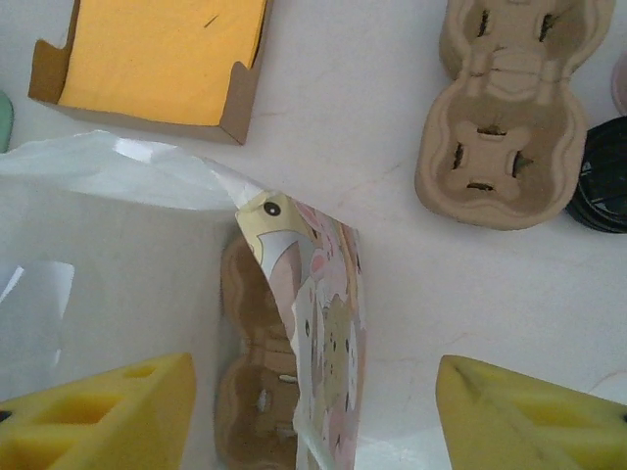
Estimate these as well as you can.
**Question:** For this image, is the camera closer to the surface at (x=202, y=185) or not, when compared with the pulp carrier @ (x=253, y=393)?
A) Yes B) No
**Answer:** A

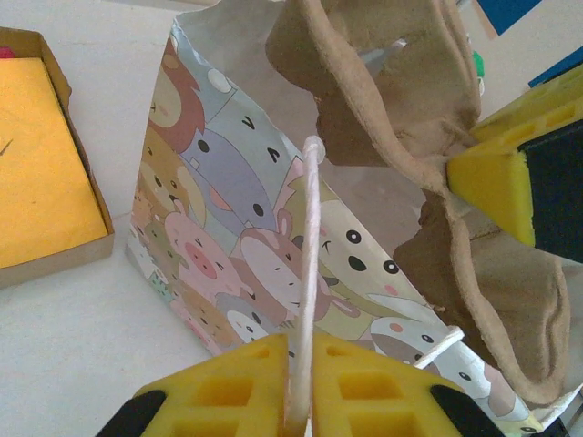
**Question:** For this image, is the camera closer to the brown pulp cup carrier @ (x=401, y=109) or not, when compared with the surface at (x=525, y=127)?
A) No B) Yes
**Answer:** A

